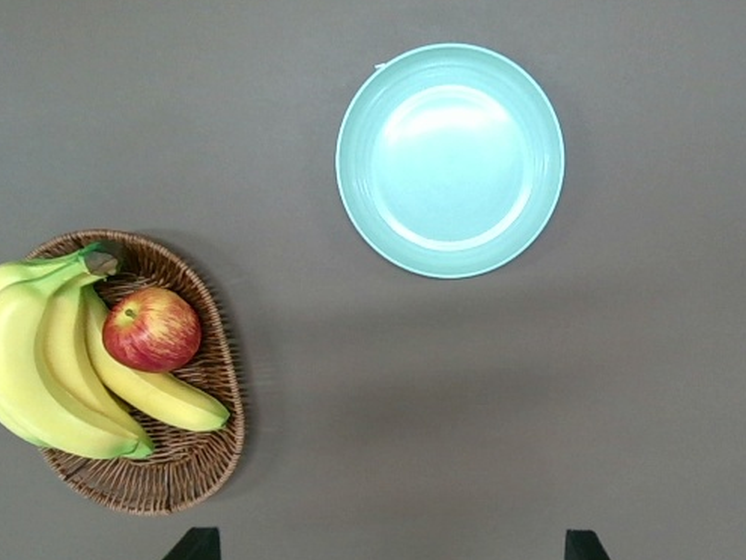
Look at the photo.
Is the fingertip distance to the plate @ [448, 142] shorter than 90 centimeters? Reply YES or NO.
YES
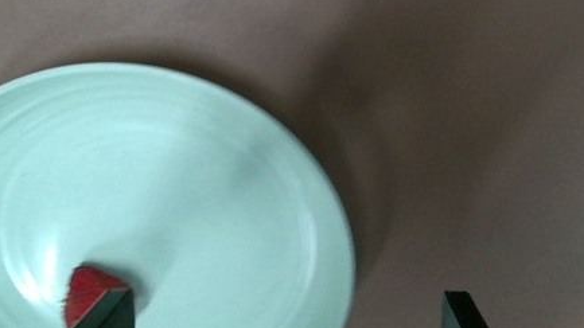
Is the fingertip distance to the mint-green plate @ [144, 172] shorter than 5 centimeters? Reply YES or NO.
NO
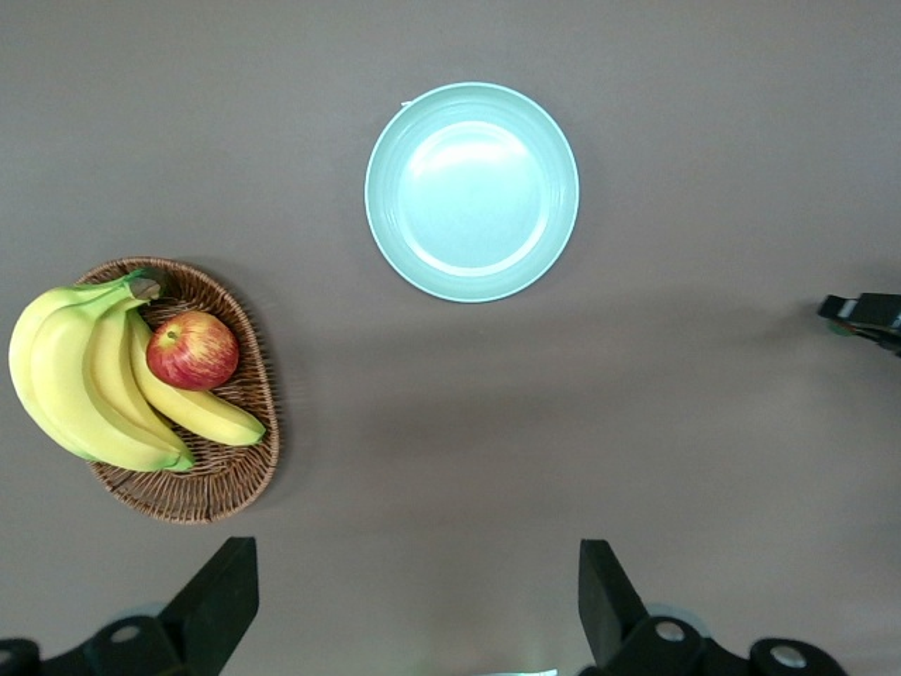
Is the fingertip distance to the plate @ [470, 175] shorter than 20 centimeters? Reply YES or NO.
NO
